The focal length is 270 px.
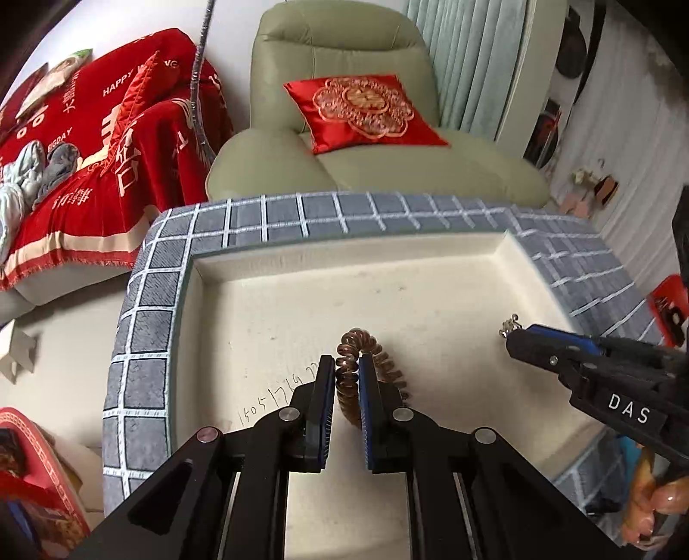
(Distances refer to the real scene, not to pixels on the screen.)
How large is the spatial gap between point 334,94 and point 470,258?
696 millimetres

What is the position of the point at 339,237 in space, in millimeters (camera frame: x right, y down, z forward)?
(-6, -43, 197)

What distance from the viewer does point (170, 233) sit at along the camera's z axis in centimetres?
22.4

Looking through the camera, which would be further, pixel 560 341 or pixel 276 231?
pixel 276 231

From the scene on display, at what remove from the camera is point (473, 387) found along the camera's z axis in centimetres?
15.9

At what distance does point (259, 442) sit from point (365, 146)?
70.7 cm

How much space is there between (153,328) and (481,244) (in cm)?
29.7

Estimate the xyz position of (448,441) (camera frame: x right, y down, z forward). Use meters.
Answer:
(0.028, 0.041, 0.063)

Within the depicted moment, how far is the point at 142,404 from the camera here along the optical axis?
0.415 feet

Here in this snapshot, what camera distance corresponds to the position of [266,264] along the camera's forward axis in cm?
19.4

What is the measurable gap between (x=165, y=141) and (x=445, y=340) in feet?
2.233

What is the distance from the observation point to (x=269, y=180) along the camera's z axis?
0.435 m

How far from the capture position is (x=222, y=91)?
852mm

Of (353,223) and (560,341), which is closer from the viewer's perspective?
(560,341)

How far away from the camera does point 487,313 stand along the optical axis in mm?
202

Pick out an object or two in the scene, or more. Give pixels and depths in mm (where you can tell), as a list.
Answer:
- brown spiral hair tie (347, 365)
- cream tray (267, 275): 201 mm

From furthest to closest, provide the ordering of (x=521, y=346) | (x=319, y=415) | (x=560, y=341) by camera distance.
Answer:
(x=521, y=346) > (x=560, y=341) > (x=319, y=415)

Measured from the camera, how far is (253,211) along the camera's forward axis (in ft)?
0.847
